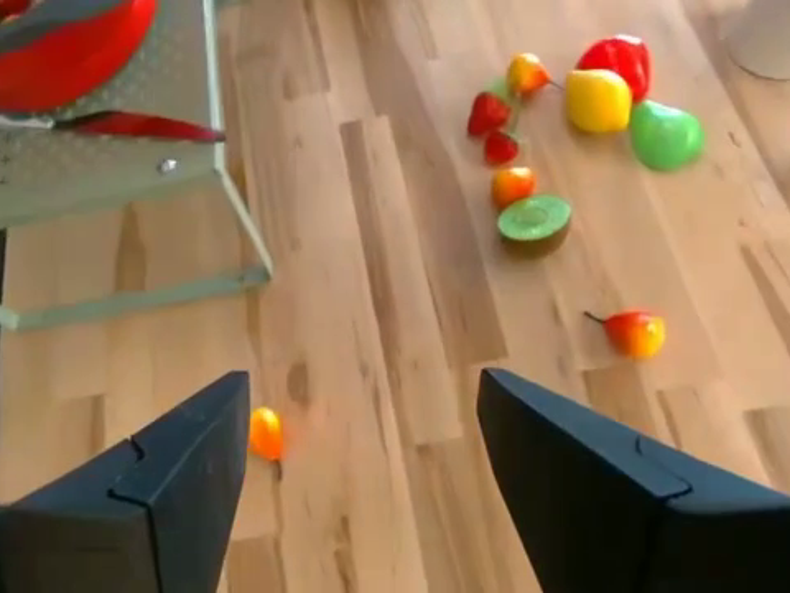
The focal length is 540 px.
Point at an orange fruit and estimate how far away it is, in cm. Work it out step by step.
Location: (515, 178)
Edge pixels: (493, 193), (534, 173)
Size in pixels = √((534 − 493)² + (193 − 173)²) = 46 px
Real size ≈ 3.3 cm
Depth = focal length × real size / size in pixels = 540 × 3.3 / 46 = 38.7 cm
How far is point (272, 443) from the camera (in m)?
0.372
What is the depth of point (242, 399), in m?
0.097
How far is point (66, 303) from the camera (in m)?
0.450
